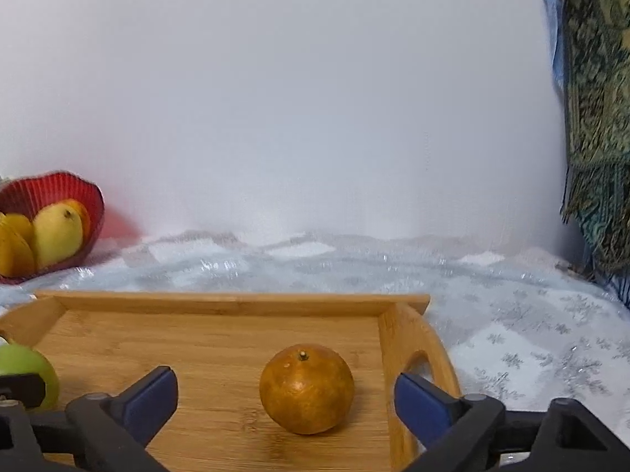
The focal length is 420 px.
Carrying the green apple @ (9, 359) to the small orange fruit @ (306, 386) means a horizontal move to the right in the frame.
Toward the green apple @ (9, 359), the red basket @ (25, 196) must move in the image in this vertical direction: down.
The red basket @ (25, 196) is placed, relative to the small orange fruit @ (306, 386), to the left in this shot.
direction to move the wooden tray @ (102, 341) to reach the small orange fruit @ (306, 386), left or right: right
